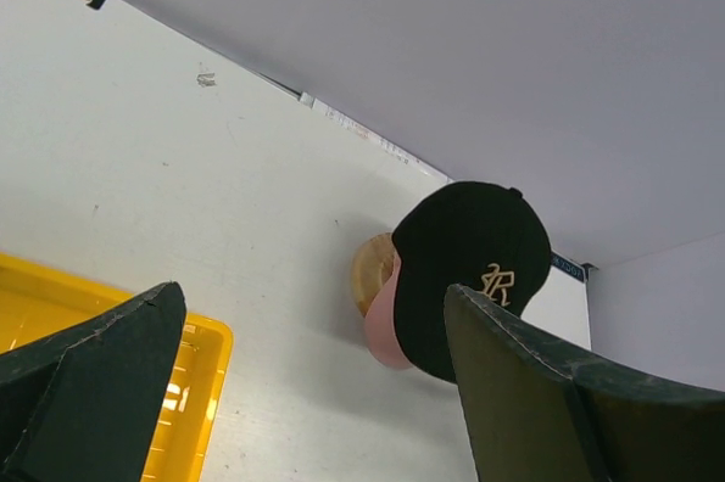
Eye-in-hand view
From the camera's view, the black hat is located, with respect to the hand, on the right.
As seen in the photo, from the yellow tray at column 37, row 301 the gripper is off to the right.
